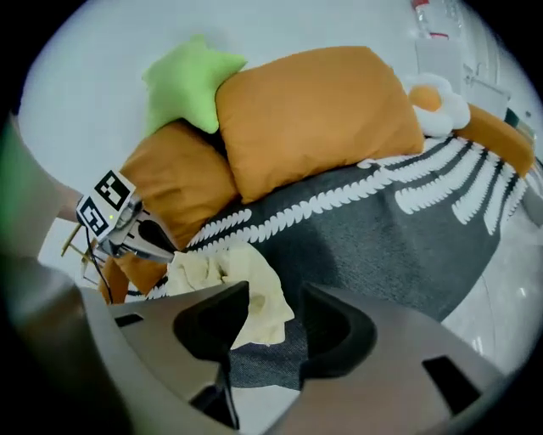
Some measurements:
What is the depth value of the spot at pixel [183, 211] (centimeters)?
30.5cm
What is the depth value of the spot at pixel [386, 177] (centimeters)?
19.9cm
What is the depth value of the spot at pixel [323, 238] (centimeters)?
20.3cm
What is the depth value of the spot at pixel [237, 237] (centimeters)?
28.3cm
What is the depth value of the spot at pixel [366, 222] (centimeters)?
18.4cm
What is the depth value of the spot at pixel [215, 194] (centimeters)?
33.0cm
